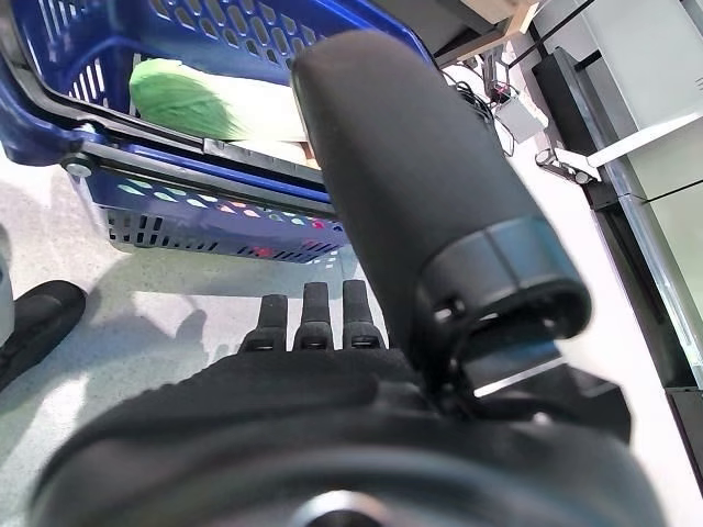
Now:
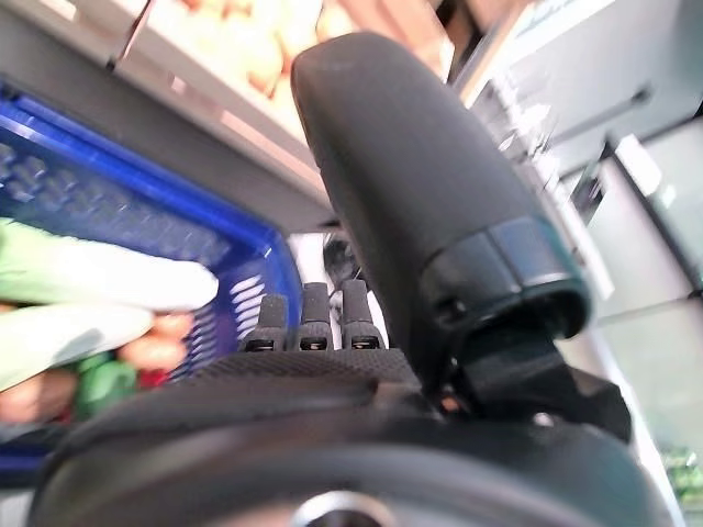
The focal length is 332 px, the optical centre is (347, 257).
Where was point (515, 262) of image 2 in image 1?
on the gripper
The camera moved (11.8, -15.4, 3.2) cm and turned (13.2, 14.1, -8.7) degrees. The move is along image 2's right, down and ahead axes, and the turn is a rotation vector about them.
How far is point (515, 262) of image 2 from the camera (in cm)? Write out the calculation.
Same point in image 1: it moves with the camera, so can't triangulate
Estimated depth ≈ 5.4 cm
